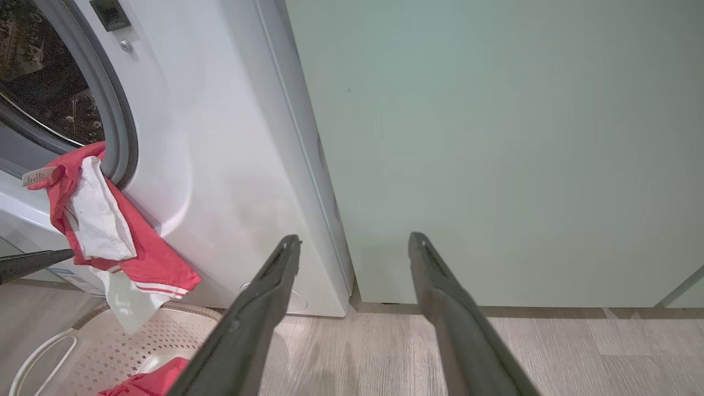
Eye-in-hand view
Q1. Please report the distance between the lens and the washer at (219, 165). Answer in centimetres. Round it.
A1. 25 centimetres

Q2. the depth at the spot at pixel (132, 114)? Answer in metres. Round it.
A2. 0.25 metres

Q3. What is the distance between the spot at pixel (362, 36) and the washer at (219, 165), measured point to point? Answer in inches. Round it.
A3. 7 inches

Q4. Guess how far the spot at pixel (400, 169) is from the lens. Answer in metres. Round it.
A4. 0.24 metres

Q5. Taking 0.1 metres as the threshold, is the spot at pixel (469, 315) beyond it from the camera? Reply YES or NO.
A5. NO

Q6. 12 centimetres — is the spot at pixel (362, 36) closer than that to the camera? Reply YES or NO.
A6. NO

